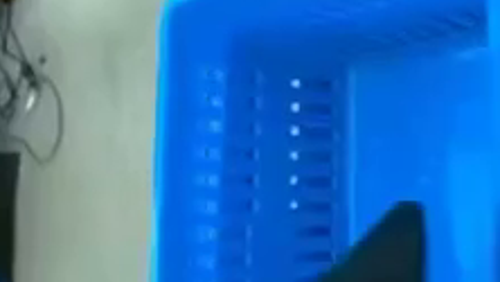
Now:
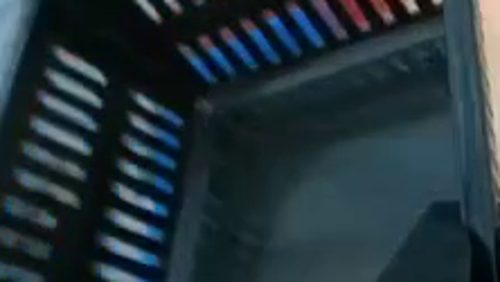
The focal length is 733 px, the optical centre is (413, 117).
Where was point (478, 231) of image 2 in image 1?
on the gripper
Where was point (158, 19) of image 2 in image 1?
out of view
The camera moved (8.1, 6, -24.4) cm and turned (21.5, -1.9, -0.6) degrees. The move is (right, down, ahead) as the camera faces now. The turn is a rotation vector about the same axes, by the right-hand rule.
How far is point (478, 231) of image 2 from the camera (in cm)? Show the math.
Match in image 1: it moves with the camera, so can't triangulate
Depth by eye ≈ 9.6 cm
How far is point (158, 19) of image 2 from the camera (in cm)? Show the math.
Match in image 1: out of view, so can't triangulate
Depth by eye ≈ 19.6 cm
